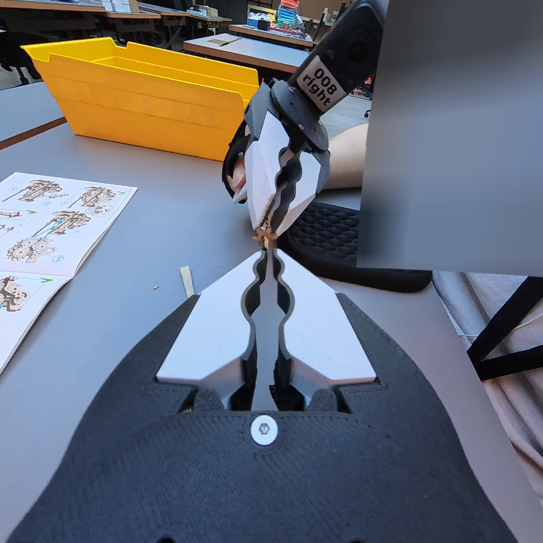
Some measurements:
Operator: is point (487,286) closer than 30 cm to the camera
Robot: yes
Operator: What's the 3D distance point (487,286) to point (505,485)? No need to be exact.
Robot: About 15 cm.
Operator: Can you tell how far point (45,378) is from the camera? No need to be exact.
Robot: Its depth is about 15 cm.
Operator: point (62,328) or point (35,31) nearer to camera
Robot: I'd say point (62,328).
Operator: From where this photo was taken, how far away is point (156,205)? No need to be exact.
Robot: Maybe 28 cm.
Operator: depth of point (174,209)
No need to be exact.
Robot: Roughly 28 cm from the viewpoint.
